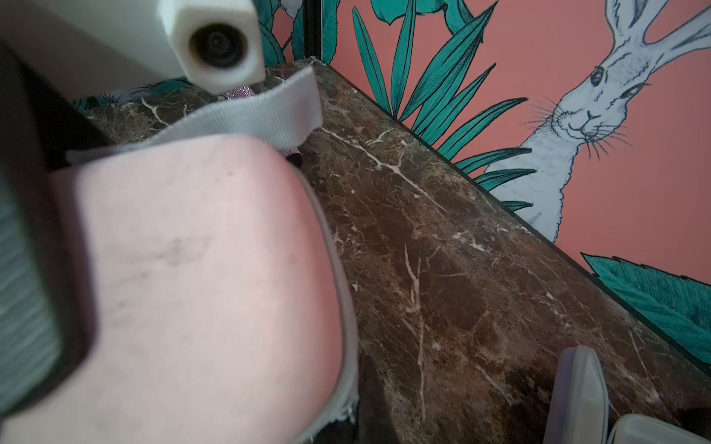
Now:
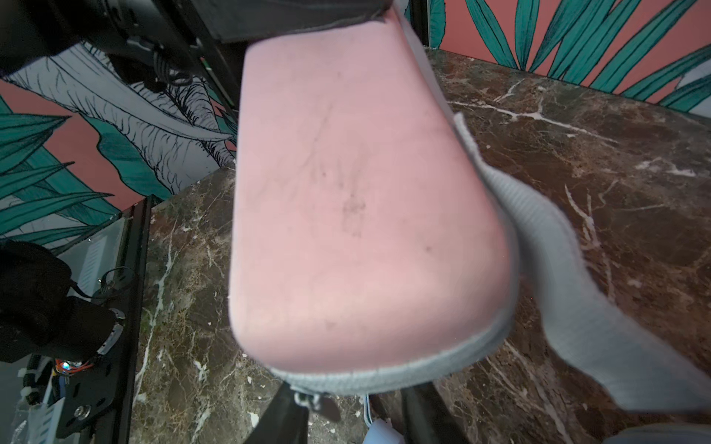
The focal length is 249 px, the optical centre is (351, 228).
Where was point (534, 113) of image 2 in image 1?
[395, 166]
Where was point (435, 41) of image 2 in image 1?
[327, 56]
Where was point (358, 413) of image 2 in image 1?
out of view
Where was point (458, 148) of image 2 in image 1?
moved
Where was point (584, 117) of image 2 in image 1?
[428, 181]
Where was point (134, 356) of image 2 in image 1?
out of view
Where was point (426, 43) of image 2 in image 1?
[316, 54]
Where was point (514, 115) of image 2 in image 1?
[379, 164]
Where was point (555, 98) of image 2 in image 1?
[411, 156]
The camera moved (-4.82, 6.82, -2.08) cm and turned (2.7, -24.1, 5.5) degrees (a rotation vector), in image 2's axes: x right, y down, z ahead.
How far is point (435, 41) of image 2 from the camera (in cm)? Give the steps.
Same point in image 1: (327, 56)
Lens distortion: small, but non-square pixels can throw off triangulation
Estimated depth ≈ 59.5 cm
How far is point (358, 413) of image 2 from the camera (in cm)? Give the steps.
Same point in image 1: out of view, so can't triangulate
Estimated depth ≈ 21.7 cm
